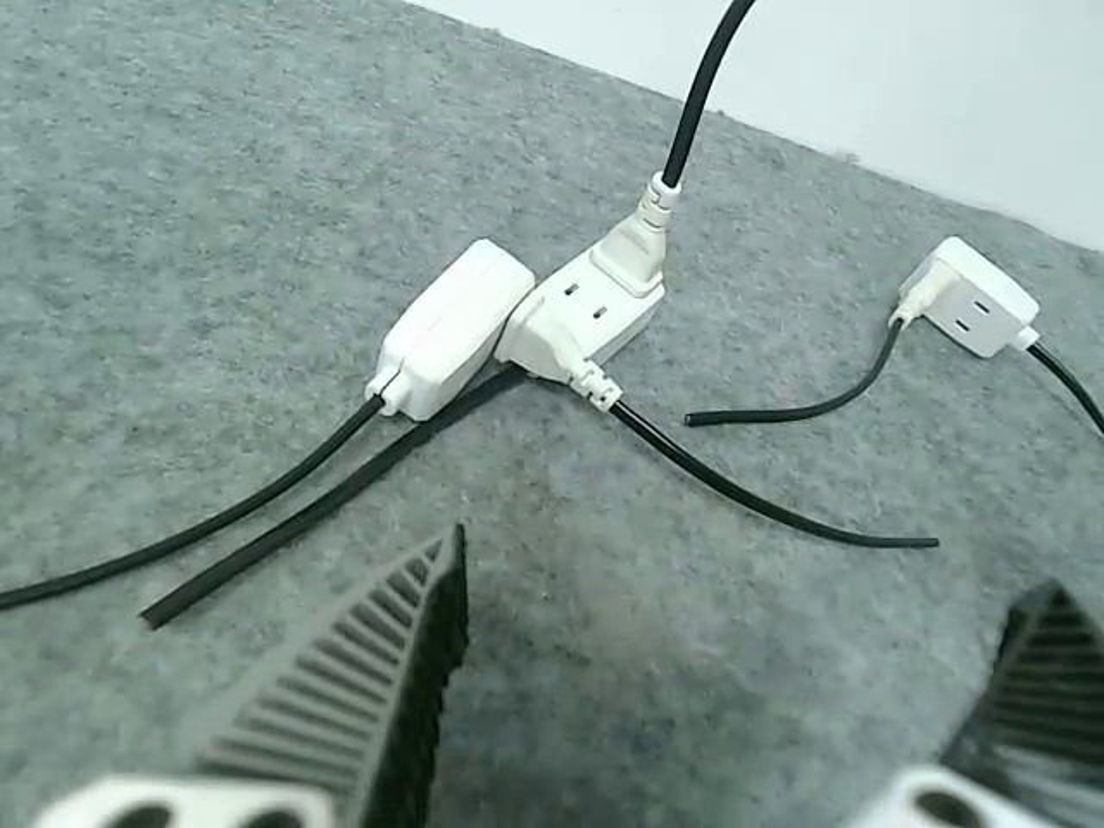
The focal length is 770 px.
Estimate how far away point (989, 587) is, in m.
0.258
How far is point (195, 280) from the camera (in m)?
0.229
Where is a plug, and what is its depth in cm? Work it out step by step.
Pixel: (442, 337)
Endpoints: (382, 409), (513, 258)
Apparent span = sqrt((513 - 382)**2 + (409 - 258)**2) = 200 px
True span ~ 5.8 cm
Distance from the camera = focal length * true span / apparent span = 770 * 5.8 / 200 = 22.3 cm
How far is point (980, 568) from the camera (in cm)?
26.3
